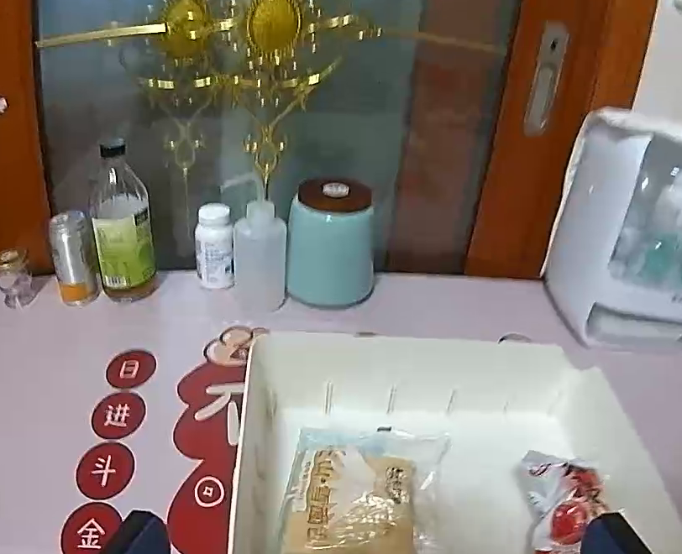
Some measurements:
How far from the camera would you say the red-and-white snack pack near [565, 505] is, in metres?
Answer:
0.328 metres
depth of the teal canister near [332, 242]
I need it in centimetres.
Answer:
58.3 centimetres
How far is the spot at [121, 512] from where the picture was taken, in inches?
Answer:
14.0 inches
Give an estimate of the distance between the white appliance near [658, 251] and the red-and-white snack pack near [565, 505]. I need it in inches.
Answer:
15.1 inches
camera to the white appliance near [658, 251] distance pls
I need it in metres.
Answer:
0.556 metres
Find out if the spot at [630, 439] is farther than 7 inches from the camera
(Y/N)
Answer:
Y
